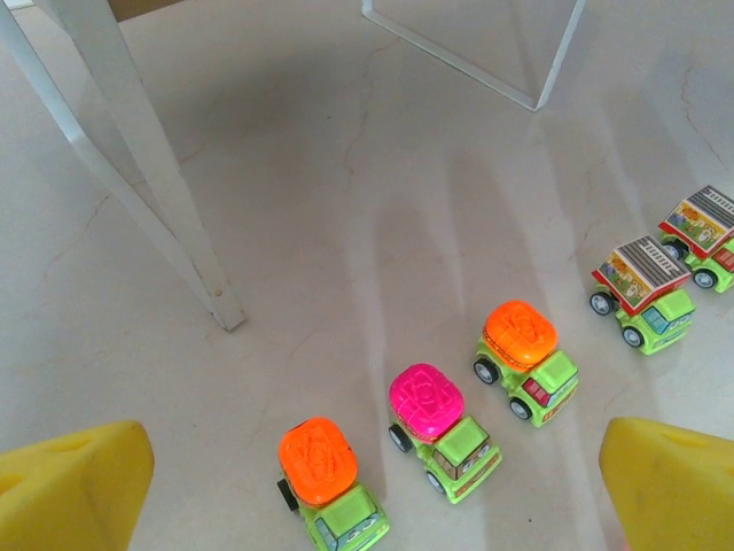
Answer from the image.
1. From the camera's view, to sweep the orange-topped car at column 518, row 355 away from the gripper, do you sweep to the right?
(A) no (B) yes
(B)
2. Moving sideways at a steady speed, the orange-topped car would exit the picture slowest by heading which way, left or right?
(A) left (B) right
(A)
